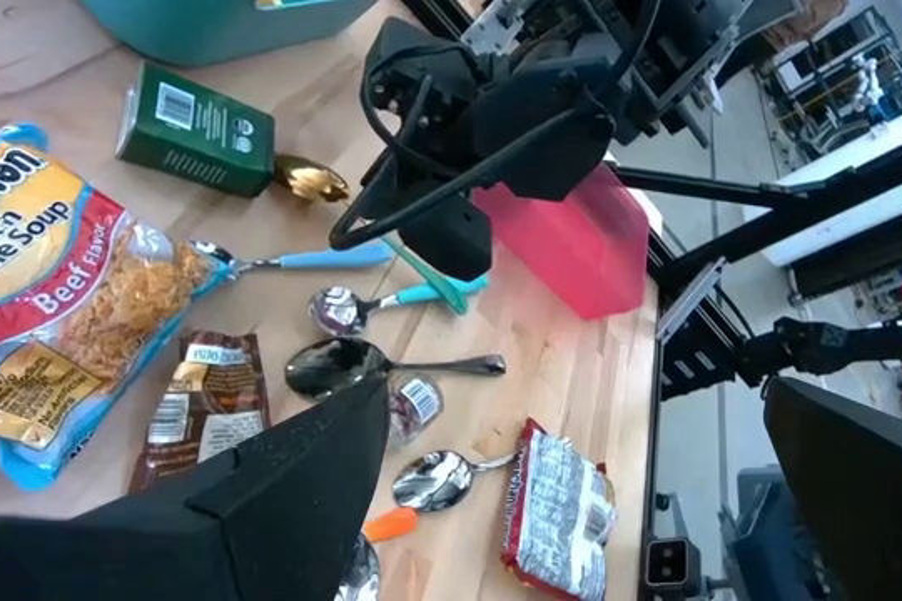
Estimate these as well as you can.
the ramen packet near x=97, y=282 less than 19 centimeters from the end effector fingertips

no

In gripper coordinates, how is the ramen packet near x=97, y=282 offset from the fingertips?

left: 21.9 centimeters, down: 2.2 centimeters and forward: 14.8 centimeters

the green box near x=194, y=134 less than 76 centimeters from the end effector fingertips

yes

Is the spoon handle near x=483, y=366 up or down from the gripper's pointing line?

down

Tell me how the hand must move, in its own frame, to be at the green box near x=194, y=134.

left: 22.0 centimeters, up: 4.2 centimeters and forward: 25.2 centimeters

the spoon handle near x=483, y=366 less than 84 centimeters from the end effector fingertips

yes

